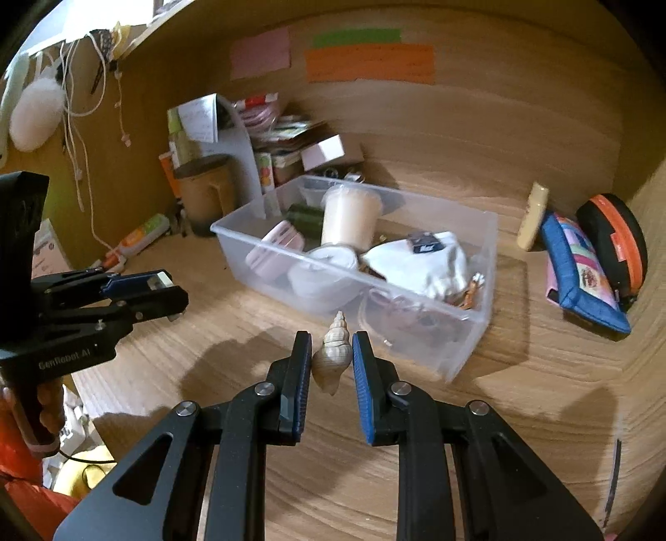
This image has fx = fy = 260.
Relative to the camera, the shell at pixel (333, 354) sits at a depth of 0.119 m.
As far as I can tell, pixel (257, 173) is 0.355 m from the camera.
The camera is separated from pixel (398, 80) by 0.286 m.
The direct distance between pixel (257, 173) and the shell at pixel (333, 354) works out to 0.324 m.
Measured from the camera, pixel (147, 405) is 0.165 m away.
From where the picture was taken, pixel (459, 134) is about 0.298 m away.
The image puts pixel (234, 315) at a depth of 0.249 m.
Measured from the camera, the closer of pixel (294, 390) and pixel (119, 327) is pixel (294, 390).
